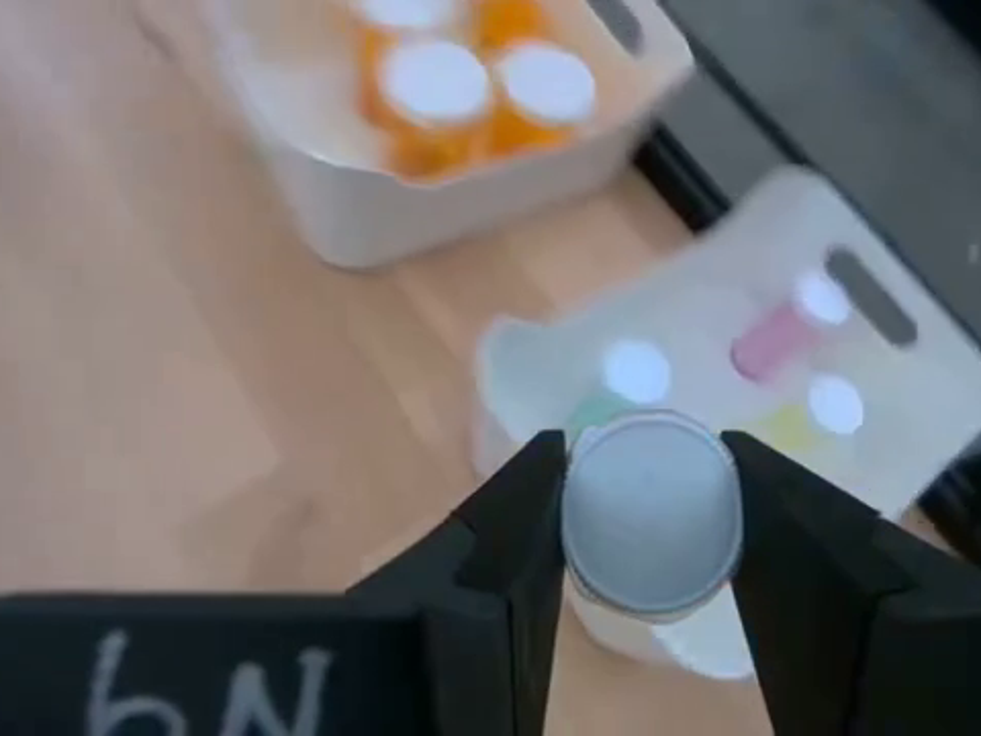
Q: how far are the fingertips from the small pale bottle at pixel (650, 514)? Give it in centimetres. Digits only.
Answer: 1.5
